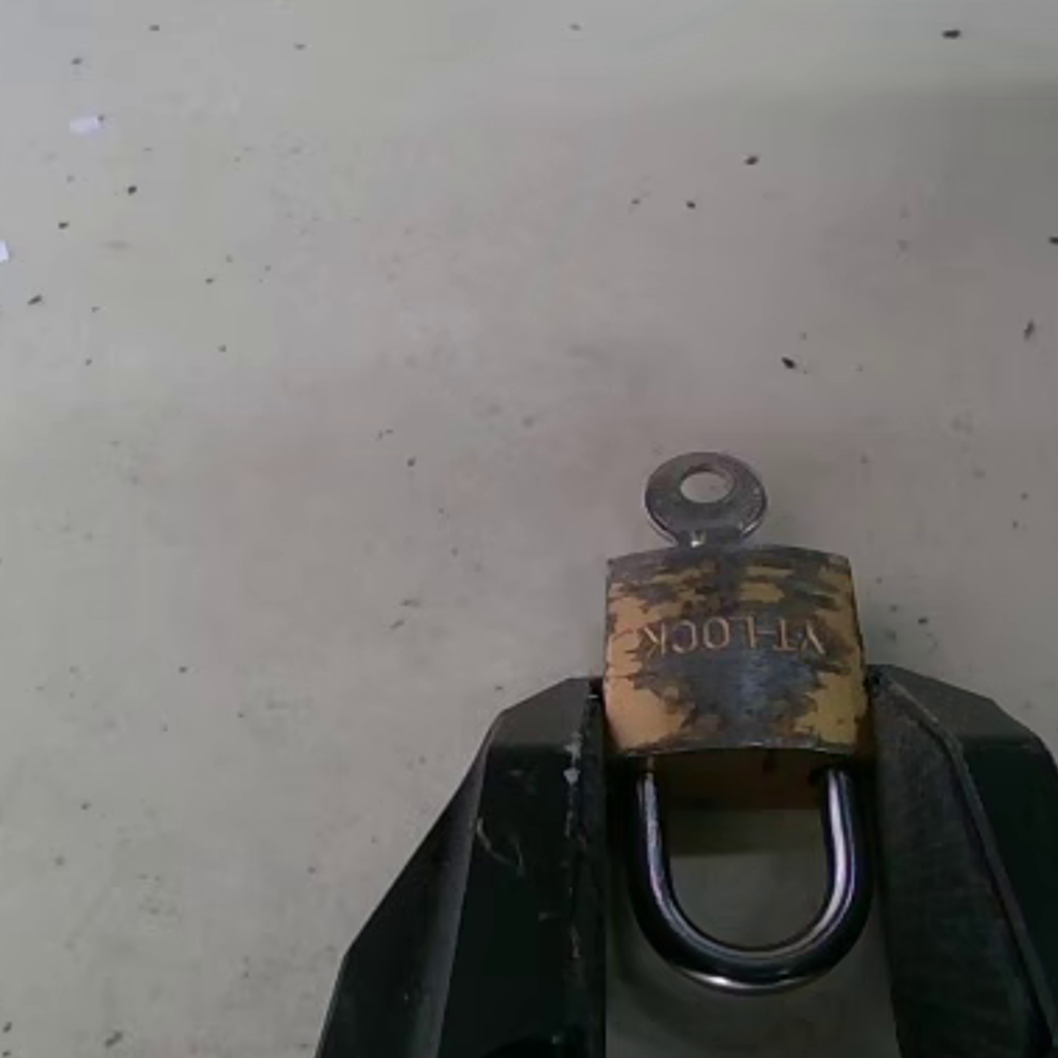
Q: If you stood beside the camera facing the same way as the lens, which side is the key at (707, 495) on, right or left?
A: right
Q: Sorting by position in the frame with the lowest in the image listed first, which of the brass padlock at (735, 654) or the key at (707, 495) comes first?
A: the brass padlock
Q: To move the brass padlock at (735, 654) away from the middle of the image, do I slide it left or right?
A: right
